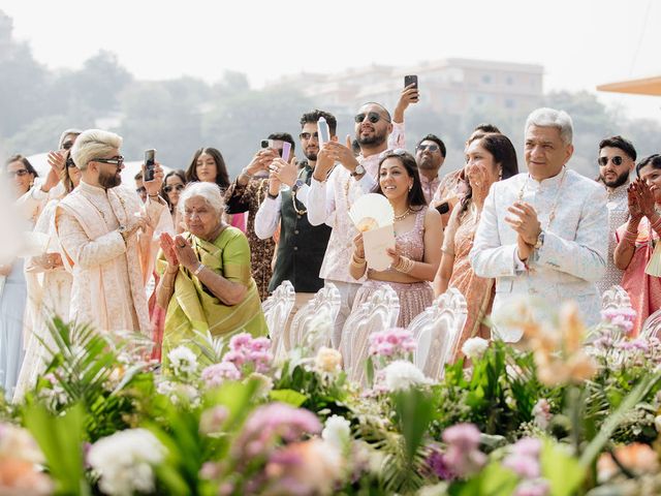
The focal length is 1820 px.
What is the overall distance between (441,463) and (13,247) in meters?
1.62

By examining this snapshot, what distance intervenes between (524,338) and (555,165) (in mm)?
645

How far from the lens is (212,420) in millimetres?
2931

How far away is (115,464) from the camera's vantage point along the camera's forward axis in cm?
275

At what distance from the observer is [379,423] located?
4.41m

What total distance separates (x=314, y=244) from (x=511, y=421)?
5425 millimetres

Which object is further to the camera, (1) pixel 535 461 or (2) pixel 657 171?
(2) pixel 657 171

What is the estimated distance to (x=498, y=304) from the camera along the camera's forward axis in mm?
6693

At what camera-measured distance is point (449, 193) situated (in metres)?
10.2

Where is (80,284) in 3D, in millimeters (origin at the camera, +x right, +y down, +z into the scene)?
(-1253, 183, 9101)

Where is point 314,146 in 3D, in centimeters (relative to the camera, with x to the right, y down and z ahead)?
(-10, -62, 1114)

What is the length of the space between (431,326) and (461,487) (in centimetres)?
339

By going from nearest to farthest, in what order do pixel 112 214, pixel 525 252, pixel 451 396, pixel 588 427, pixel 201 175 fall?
1. pixel 588 427
2. pixel 451 396
3. pixel 525 252
4. pixel 112 214
5. pixel 201 175

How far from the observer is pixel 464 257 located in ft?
26.6

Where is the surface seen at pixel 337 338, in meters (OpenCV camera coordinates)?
(0.03, 0.42, 8.54)

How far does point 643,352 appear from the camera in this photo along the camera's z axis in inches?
208

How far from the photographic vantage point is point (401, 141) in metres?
10.2

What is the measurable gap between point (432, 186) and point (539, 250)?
4842 mm

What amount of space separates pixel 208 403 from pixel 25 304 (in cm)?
817

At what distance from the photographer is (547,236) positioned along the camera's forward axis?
630cm

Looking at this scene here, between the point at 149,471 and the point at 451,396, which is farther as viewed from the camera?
the point at 451,396

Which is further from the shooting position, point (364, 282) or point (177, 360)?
point (364, 282)

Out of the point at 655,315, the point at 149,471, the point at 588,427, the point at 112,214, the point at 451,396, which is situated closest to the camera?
the point at 149,471
